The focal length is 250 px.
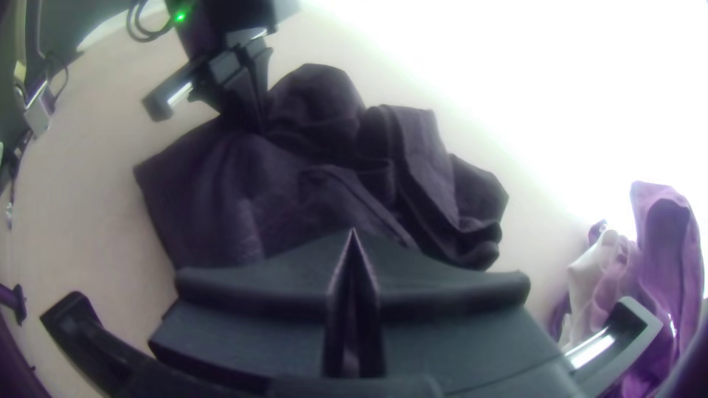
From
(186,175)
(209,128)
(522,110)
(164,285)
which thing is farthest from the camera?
(522,110)

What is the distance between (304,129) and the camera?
0.22 m

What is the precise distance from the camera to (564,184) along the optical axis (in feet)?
0.95

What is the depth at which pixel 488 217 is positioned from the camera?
0.669ft

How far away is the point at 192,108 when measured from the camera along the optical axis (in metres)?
0.25

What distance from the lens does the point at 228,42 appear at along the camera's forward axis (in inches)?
6.36

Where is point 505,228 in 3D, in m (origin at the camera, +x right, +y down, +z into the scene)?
(0.158, 0.062, 0.227)

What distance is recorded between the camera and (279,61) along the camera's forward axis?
0.33 m

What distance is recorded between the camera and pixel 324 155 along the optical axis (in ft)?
0.69

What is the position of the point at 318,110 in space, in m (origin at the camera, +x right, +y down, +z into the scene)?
(-0.034, -0.055, 0.229)

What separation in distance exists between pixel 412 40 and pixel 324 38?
0.19m

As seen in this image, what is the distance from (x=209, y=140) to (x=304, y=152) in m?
0.09

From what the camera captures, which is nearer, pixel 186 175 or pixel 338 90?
pixel 186 175

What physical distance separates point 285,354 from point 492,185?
23.5 cm

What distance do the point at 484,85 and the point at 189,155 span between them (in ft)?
1.50

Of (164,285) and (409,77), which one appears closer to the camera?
(164,285)

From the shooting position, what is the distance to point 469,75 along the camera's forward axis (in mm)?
413
